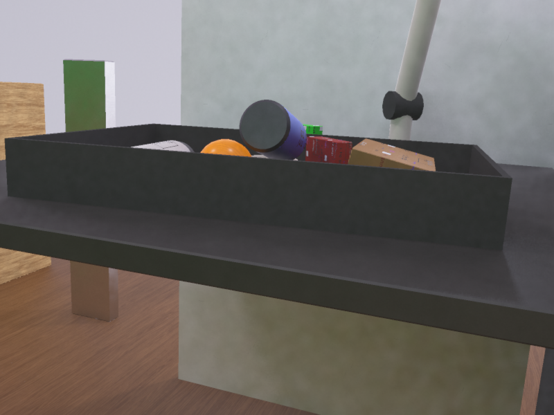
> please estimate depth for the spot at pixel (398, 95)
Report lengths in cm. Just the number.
120.9
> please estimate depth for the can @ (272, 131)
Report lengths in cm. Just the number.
75.0
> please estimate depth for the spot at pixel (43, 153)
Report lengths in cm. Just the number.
68.2
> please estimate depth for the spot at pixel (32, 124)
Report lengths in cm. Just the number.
260.1
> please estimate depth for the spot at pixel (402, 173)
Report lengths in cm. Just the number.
57.4
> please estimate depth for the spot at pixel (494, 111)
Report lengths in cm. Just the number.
131.7
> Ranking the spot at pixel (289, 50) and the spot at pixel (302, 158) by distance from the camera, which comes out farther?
spot at pixel (289, 50)
